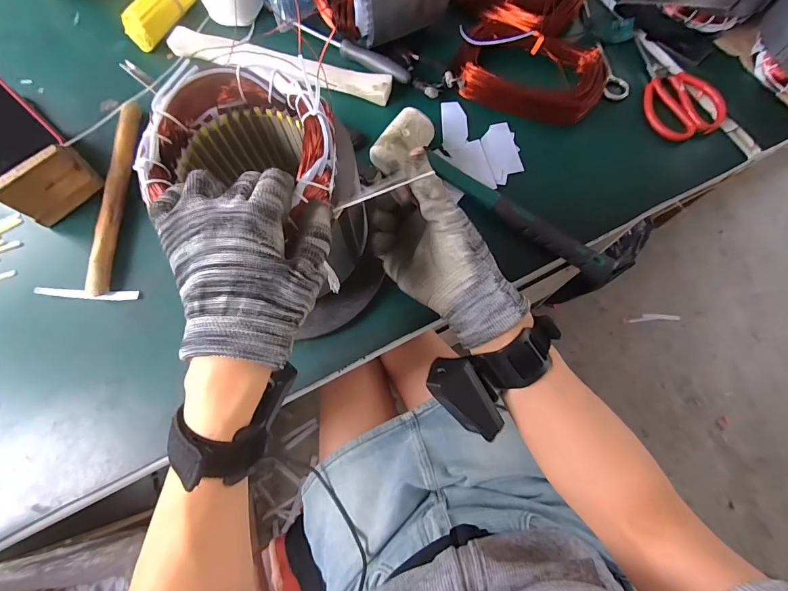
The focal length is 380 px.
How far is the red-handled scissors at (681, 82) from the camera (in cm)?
46.5
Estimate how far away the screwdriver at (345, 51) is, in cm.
48.8
